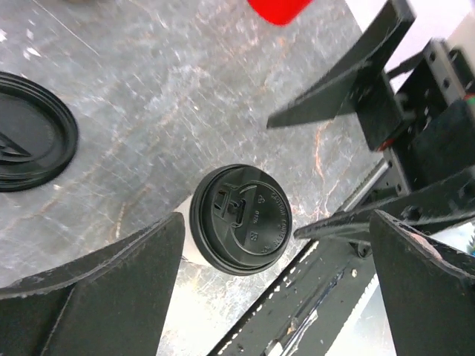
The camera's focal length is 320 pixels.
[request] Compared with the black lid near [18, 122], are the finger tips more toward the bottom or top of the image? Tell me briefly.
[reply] The finger tips are closer to the bottom edge than the black lid near [18, 122].
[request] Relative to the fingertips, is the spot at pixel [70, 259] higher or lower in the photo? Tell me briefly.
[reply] In the photo, the spot at pixel [70, 259] appears lower than the fingertips.
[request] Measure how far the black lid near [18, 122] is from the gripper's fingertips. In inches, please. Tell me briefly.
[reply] Roughly 9.3 inches.
